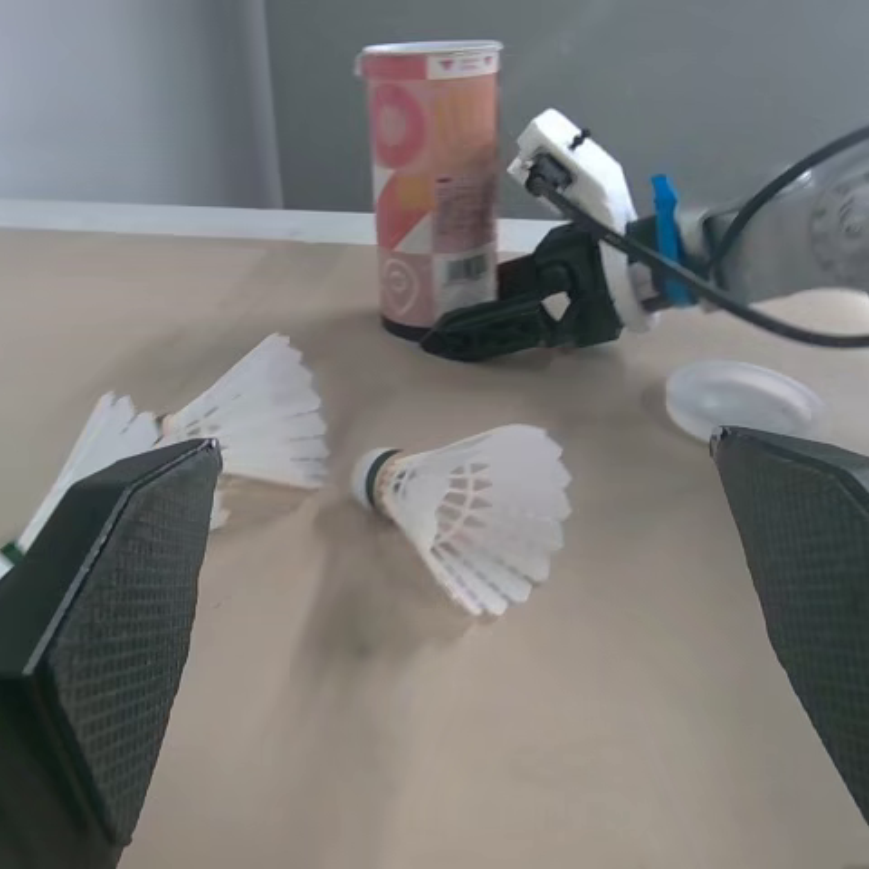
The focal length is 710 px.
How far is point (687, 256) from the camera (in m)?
0.34
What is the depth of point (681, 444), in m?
0.34
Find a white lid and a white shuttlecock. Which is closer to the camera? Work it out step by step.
White lid: at (717, 393), depth ≈ 36.1 cm
White shuttlecock: at (480, 502), depth ≈ 25.2 cm
Comparison: 25.2 < 36.1
Closer to the camera: white shuttlecock
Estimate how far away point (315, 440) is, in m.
0.30
